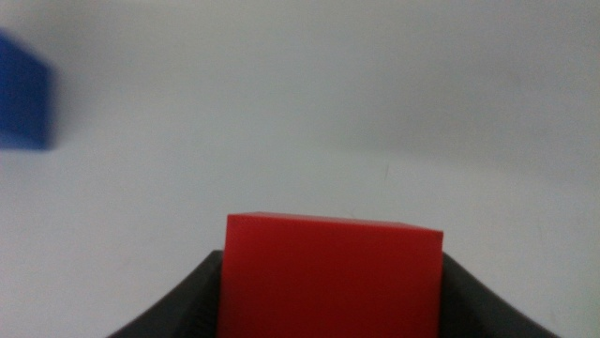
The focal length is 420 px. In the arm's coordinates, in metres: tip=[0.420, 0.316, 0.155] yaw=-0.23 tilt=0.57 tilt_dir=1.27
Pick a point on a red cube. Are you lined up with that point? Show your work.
Red cube: pixel (330, 272)
Going straight down, the gripper lands at: (323, 281)
Error right in the picture ≈ -0.001 m
Error up in the picture ≈ 0.003 m
Picture right, in the arm's axes = (cos(yaw), sin(yaw)) = (cos(-0.23), sin(-0.23)) = (0.974, -0.228)
Picture up, in the arm's axes = (-sin(yaw), cos(yaw)) = (0.228, 0.974)
Move = error right × picture right + error up × picture up = -0.001 × (0.974, -0.228) + 0.003 × (0.228, 0.974) = (0.000, 0.003) m
New position = tip + move = (0.420, 0.316) + (0.000, 0.003) = (0.420, 0.319) m
Distance to move = √(0.000² + 0.003²) = 0.003 m
Lined up (within 0.02 m)? 0.003 < 0.02, so yes
